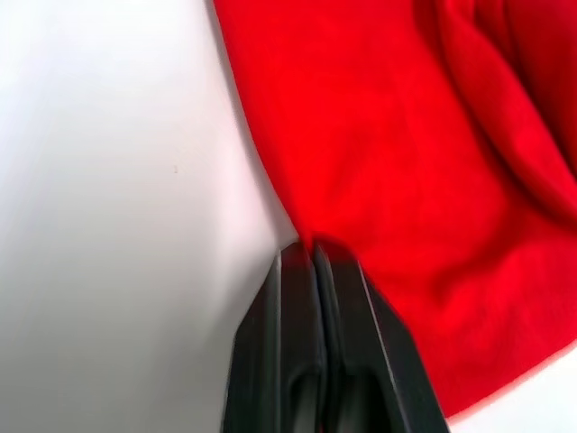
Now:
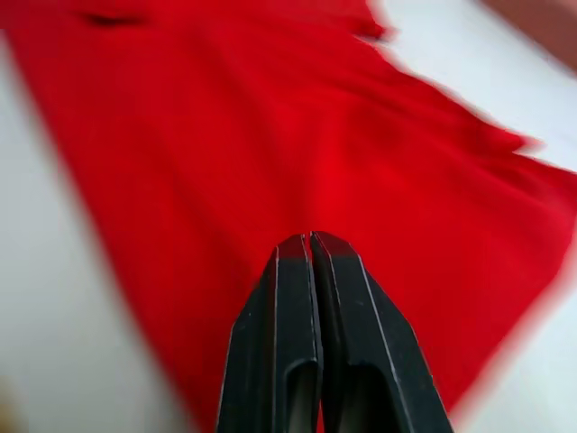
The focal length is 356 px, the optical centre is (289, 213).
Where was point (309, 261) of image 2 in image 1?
on the gripper
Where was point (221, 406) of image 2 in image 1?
on the gripper
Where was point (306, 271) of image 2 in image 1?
on the gripper
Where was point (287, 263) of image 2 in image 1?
on the gripper
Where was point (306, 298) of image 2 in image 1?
on the gripper
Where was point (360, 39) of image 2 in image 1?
out of view
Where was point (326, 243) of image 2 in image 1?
on the gripper
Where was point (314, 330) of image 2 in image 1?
on the gripper
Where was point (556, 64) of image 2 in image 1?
out of view
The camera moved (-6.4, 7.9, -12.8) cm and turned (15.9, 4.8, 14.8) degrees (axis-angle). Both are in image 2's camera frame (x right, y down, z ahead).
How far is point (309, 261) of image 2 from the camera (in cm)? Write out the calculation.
Match in image 1: it moves with the camera, so can't triangulate
Estimated depth: about 7.5 cm
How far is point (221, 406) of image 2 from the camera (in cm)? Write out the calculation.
Match in image 1: it moves with the camera, so can't triangulate
Estimated depth: about 5.4 cm
